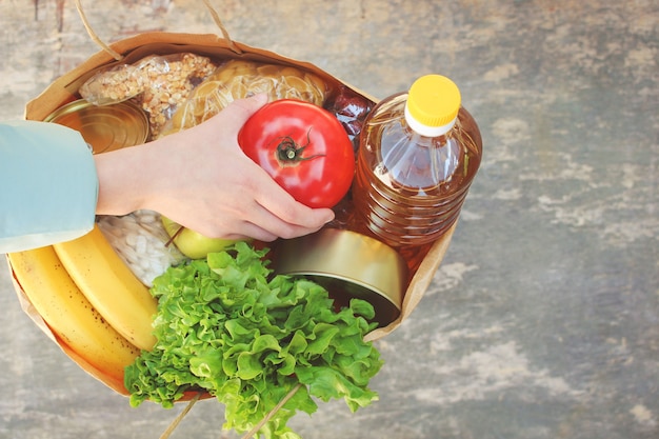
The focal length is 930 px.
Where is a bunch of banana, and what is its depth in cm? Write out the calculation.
Location: (90, 300)
Opposite edges: (39, 250), (138, 353)
Apparent size = sqrt((138 - 39)**2 + (353 - 250)**2) = 143 px
Real size ~ 10.5 cm
Depth = focal length * real size / apparent size = 930 * 10.5 / 143 = 68.3 cm
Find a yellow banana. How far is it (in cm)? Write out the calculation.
Location: (71, 312)
Opposite edges: (18, 253), (122, 379)
Apparent size = sqrt((122 - 18)**2 + (379 - 253)**2) = 163 px
Real size ~ 12.0 cm
Depth = focal length * real size / apparent size = 930 * 12.0 / 163 = 68.5 cm
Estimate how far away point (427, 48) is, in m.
0.934
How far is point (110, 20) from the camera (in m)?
0.928
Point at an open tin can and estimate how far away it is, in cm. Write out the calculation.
Location: (347, 268)
Opposite edges: (277, 242), (404, 290)
Apparent size = sqrt((404 - 277)**2 + (290 - 242)**2) = 136 px
Real size ~ 10.0 cm
Depth = focal length * real size / apparent size = 930 * 10.0 / 136 = 68.4 cm
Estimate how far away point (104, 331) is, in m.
0.697
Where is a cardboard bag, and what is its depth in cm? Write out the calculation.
Location: (212, 52)
Opposite edges: (76, 67), (426, 285)
Apparent size = sqrt((426 - 76)**2 + (285 - 67)**2) = 412 px
Real size ~ 31.7 cm
Depth = focal length * real size / apparent size = 930 * 31.7 / 412 = 71.6 cm
